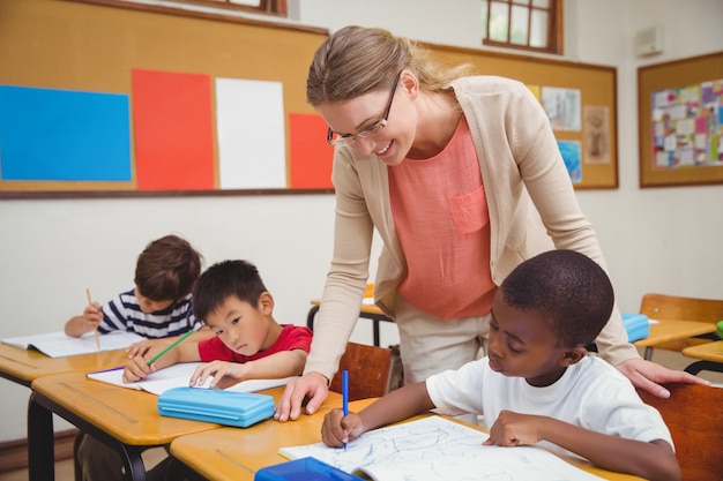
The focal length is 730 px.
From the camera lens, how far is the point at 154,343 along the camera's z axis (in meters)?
1.93

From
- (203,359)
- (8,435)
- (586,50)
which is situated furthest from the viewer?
(586,50)

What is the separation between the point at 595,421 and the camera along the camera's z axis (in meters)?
1.06

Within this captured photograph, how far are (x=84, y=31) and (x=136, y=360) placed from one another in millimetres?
2097

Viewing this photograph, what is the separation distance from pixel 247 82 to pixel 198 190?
614 millimetres

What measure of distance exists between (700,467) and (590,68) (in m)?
4.57

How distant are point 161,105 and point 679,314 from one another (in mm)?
2457

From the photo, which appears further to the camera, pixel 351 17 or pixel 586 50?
pixel 586 50

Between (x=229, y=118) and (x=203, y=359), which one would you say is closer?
(x=203, y=359)

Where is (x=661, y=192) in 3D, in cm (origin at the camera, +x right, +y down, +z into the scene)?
(222, -36, 542)

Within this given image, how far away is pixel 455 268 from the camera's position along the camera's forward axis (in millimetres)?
1571

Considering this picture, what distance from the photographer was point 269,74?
3.77 m

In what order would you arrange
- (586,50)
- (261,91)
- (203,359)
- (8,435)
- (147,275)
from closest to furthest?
(203,359)
(147,275)
(8,435)
(261,91)
(586,50)

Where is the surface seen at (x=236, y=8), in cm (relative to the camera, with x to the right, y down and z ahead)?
(-64, -119, 373)

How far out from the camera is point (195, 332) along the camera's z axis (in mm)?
2059

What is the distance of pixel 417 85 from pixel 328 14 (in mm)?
2812

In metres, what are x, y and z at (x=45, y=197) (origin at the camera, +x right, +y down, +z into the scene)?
(-1.38, -0.19, 3.19)

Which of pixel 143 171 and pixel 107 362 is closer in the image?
pixel 107 362

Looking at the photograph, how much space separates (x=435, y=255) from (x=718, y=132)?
4.21 m

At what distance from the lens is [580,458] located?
1.05 m

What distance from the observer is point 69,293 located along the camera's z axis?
328 cm

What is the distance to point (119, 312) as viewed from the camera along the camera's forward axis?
7.91 ft

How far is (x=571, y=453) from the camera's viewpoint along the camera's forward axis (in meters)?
1.07
